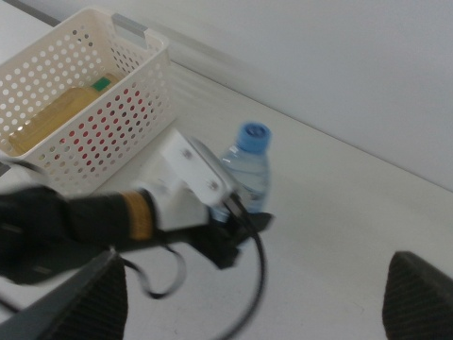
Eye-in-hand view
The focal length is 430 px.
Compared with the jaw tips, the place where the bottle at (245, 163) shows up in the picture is higher.
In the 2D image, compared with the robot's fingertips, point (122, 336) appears lower.
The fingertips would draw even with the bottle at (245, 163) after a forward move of 289 millimetres.
